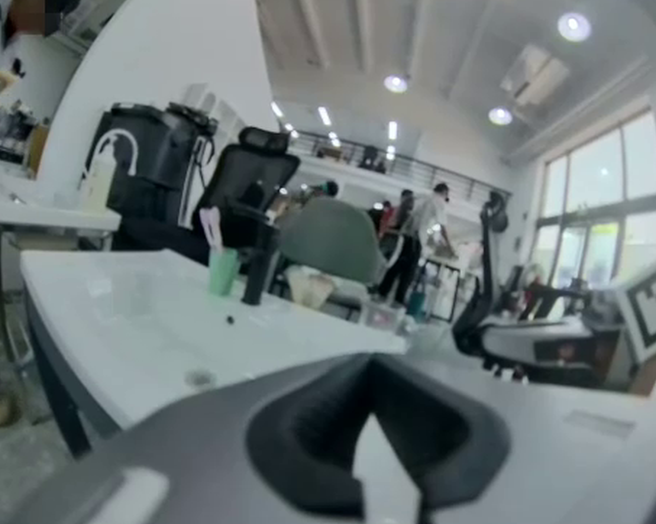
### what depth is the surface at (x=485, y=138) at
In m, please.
4.61 m

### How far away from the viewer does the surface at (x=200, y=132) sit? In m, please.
1.17 m

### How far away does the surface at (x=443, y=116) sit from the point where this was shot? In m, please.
4.77 m

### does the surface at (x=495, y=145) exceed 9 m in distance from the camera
no

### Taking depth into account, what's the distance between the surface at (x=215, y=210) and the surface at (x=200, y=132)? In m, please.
1.13 m

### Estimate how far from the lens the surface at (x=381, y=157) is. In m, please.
5.58 m

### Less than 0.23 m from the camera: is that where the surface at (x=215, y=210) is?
no

